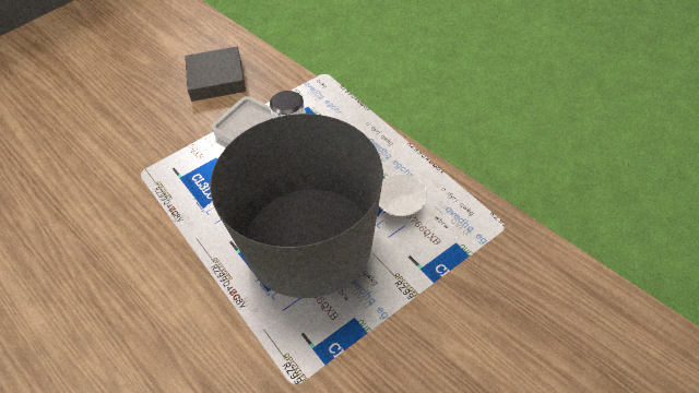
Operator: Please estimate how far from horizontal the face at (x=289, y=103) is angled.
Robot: around 1 deg
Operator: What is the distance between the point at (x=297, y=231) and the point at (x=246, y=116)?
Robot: around 281 mm
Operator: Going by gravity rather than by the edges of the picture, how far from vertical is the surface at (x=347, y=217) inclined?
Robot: around 90 deg
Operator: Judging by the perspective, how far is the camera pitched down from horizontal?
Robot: around 52 deg
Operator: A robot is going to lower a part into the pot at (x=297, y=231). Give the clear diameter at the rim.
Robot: around 226 mm
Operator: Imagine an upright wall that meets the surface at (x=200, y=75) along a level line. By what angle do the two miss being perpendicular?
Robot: around 0 deg
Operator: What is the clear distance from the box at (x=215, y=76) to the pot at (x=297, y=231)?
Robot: around 271 mm
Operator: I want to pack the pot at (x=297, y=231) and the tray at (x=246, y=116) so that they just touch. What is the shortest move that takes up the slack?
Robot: around 132 mm
